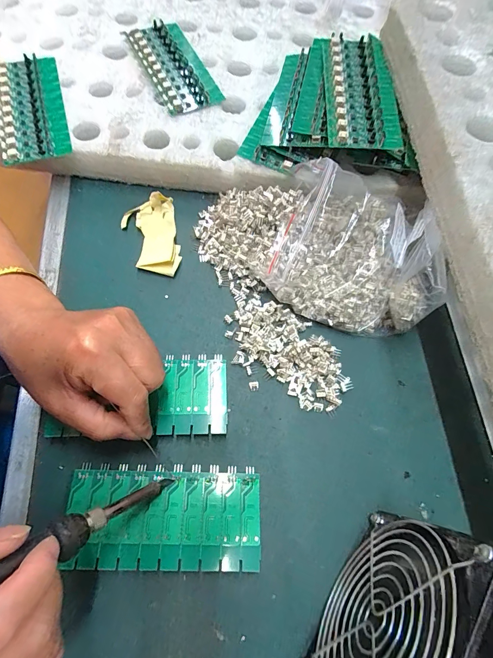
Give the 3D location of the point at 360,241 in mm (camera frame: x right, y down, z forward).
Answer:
(107, -80, 318)

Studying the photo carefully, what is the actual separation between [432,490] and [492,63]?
0.35 m

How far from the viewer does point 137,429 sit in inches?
8.29

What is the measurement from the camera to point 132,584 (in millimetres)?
213

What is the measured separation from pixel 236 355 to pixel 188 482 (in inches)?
4.25

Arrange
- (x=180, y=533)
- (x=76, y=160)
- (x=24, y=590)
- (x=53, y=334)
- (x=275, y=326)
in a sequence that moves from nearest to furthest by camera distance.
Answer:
1. (x=24, y=590)
2. (x=53, y=334)
3. (x=180, y=533)
4. (x=275, y=326)
5. (x=76, y=160)

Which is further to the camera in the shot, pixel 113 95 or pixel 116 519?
pixel 113 95

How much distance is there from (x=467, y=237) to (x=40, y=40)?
0.48m

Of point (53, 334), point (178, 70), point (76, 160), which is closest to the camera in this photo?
point (53, 334)

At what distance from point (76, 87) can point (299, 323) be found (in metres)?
0.34

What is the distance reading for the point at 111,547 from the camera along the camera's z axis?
212mm

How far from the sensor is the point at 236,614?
21.1 centimetres

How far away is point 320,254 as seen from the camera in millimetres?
320

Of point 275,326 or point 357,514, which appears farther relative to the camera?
point 275,326

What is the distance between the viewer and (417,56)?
11.45 inches

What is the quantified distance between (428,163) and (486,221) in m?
0.08

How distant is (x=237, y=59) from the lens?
39.6cm

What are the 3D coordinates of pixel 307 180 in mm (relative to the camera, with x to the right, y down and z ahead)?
(58, -140, 325)

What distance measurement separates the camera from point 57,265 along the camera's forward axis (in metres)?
0.31

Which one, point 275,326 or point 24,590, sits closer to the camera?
point 24,590

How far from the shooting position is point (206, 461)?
249mm

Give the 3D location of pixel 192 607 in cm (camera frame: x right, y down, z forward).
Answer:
(-3.8, 19.5, 21.1)

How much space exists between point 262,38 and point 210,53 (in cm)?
6.9
